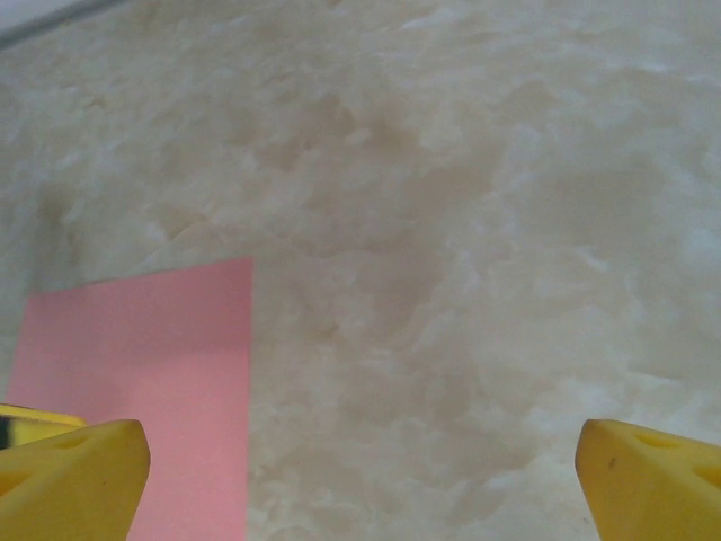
Along where the gripper points, the separation between its tips and the pink sheet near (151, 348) is 17.1 centimetres.
Measured left/right from the fingertips, the pink sheet sits 13.7 centimetres to the left.
